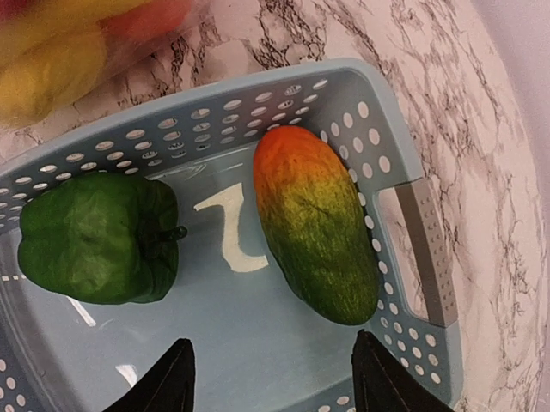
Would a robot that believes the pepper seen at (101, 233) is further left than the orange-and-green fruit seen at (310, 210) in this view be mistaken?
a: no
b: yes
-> a
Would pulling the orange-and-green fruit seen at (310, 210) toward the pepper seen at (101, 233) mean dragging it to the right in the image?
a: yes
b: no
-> b
